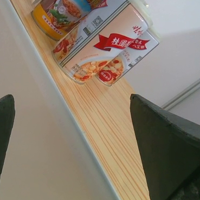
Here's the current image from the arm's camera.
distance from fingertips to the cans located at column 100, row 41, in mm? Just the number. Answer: 121
